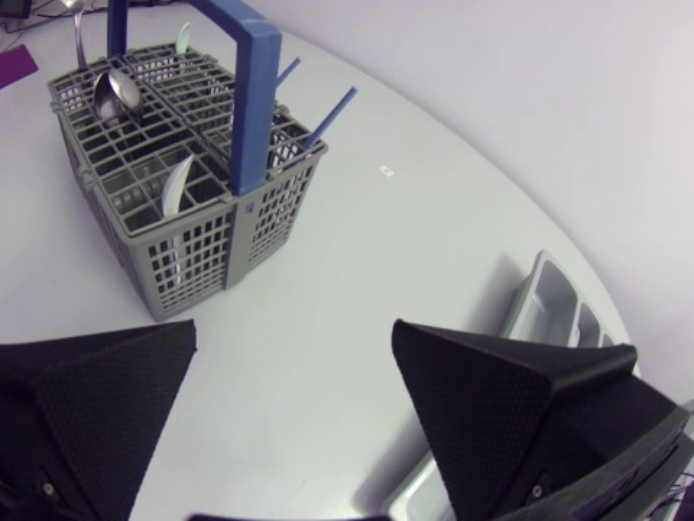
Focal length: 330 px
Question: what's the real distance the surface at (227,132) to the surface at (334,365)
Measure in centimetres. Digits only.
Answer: 19.6

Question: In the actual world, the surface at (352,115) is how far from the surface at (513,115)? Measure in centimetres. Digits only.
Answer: 31.4

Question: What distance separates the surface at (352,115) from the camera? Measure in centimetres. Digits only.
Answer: 49.3

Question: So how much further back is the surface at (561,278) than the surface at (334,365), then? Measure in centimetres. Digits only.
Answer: 10.8

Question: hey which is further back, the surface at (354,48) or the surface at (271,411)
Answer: surface at (354,48)

